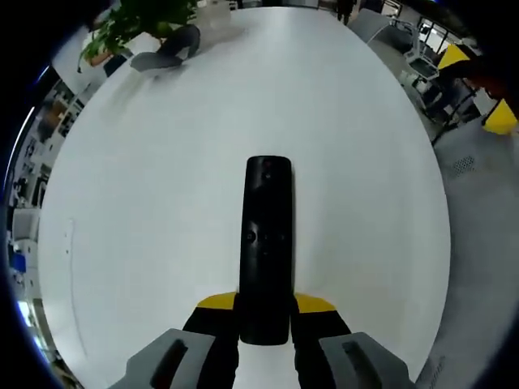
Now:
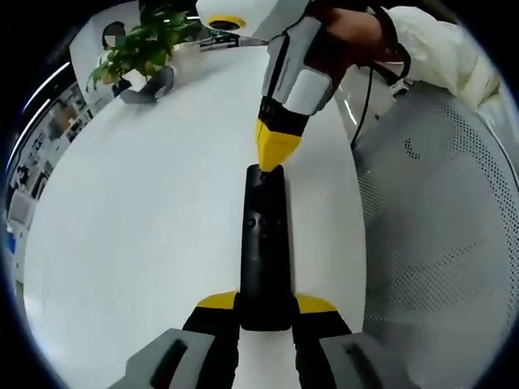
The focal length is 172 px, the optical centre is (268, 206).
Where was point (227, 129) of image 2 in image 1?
[325, 109]
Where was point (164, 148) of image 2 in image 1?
[243, 128]
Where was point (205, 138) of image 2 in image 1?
[304, 118]
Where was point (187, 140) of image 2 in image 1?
[278, 118]
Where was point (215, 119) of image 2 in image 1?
[299, 92]
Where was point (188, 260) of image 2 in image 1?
[344, 279]
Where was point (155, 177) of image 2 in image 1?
hidden
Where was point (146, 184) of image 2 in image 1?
[239, 184]
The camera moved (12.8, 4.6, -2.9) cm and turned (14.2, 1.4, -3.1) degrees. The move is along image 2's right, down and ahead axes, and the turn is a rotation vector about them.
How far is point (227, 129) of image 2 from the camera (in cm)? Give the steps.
Match in image 1: (325, 109)
Lens distortion: too large to triangulate
Depth by eye ≈ 22.6 cm
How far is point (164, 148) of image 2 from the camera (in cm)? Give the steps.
Match in image 1: (243, 128)
Lens distortion: too large to triangulate
Depth by eye ≈ 21.1 cm
